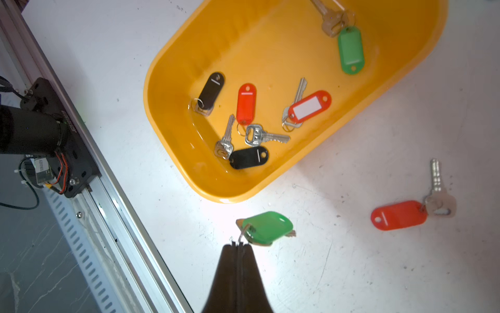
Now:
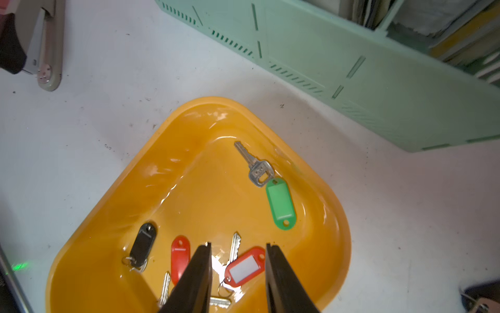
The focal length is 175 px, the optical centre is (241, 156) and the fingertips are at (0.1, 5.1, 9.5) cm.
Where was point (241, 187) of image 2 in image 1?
[313, 39]
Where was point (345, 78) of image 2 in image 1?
out of view
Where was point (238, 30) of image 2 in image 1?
out of view
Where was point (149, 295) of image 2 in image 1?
[213, 136]
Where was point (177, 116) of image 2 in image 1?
out of view
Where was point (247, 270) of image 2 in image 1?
[309, 109]
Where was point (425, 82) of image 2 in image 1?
out of view
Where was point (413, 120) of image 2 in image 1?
out of view
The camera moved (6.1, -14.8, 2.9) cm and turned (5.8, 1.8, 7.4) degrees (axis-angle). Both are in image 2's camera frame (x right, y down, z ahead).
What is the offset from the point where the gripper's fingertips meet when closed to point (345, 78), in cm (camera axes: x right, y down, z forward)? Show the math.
Match in image 1: out of view, so can't triangulate
Estimated depth ≈ 13.8 cm
Right of the camera ≈ 8.3 cm
Down from the camera ≈ -5.7 cm
Offset = (right, down, depth) - fingertips = (8.3, -5.7, 13.8) - (0.1, 5.1, 9.5) = (8.2, -10.8, 4.3) cm
Between the fingers? no
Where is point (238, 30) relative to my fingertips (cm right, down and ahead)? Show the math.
Match in image 1: out of view, so can't triangulate
Estimated depth ≈ 17.4 cm
Right of the camera ≈ -0.3 cm
Down from the camera ≈ -11.6 cm
Offset = (right, down, depth) - fingertips = (-0.3, -11.6, 17.4) - (0.1, 5.1, 9.5) = (-0.4, -16.7, 7.9) cm
Between the fingers? no
